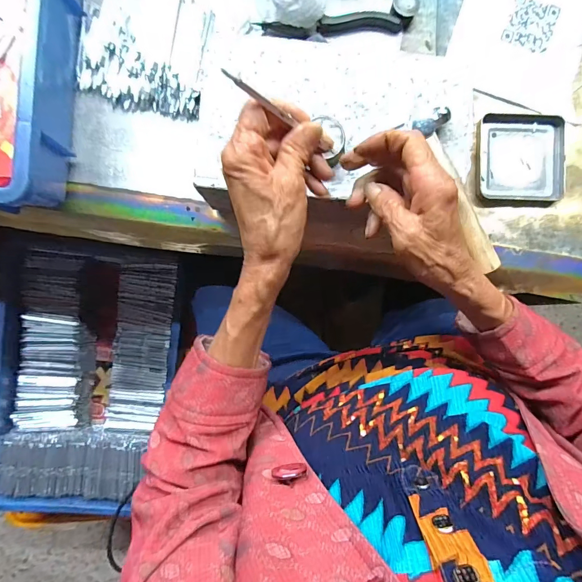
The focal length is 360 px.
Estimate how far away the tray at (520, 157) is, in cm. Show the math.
Edge pixels: (520, 114), (520, 201)
Actual size ≈ 9.9 cm
Apparent size = 201 − 114 = 87 px
Distance from the camera = focal length × actual size ÷ apparent size = 360 × 9.9 ÷ 87 = 41.0 cm
